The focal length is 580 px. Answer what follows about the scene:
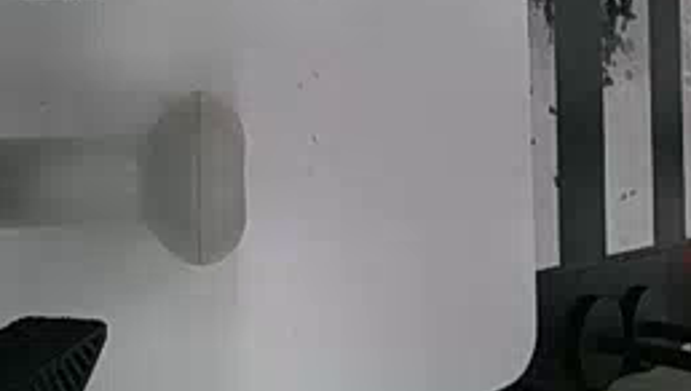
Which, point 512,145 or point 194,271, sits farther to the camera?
point 512,145

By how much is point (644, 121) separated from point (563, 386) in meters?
1.105

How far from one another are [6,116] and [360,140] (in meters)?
0.188

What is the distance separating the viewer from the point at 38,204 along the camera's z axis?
0.725 feet

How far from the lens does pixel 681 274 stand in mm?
2635

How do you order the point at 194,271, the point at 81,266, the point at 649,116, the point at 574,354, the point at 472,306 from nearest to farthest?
the point at 81,266 < the point at 194,271 < the point at 472,306 < the point at 574,354 < the point at 649,116

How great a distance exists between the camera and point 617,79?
2.210 meters

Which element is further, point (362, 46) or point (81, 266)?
point (362, 46)

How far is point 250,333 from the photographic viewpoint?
297 millimetres

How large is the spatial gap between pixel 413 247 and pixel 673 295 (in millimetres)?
2614

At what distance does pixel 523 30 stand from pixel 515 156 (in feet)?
0.328

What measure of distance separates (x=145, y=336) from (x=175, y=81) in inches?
4.60

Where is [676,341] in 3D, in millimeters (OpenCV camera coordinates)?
(1317, 579, 2425)

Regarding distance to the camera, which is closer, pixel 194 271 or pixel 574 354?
pixel 194 271

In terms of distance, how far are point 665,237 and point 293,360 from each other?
8.498 ft

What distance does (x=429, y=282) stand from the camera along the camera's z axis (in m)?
0.387

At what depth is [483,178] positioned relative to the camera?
423 mm

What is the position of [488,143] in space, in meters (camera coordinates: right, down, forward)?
(0.103, -0.038, 0.426)

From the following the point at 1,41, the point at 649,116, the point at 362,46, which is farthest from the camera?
the point at 649,116

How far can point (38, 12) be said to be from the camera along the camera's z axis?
0.225 m

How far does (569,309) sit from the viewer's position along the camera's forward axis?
2.010 meters

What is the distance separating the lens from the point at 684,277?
8.696 ft

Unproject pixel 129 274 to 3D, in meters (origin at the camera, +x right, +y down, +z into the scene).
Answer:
(-0.095, 0.035, 0.255)
